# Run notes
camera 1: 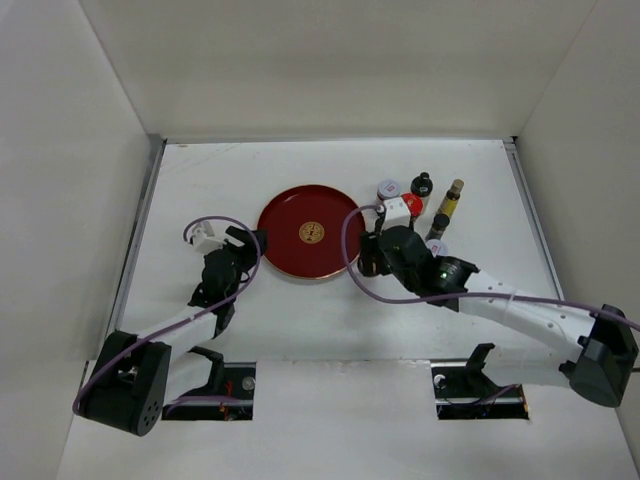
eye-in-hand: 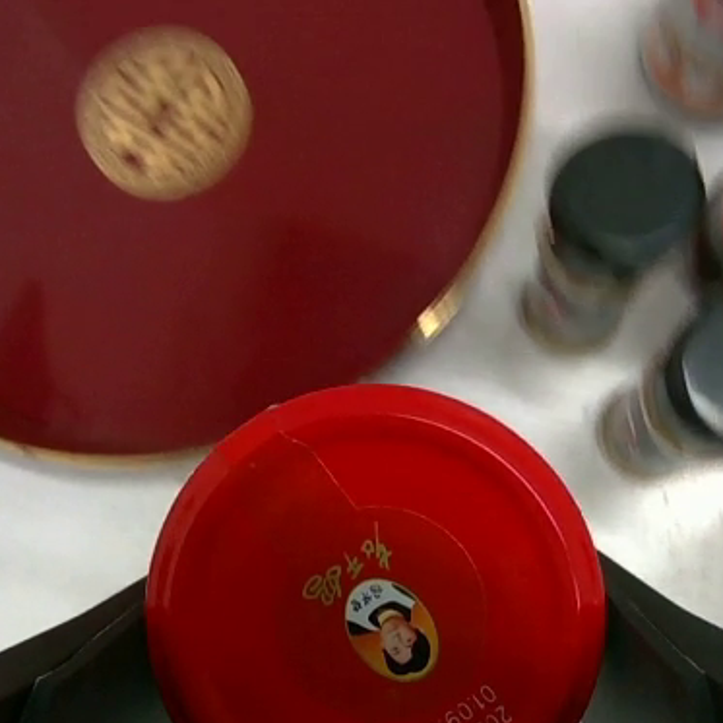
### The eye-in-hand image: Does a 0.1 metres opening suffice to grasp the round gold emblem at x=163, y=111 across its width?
Yep.

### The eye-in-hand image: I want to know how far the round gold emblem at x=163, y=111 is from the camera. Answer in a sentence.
Its depth is about 0.316 metres.

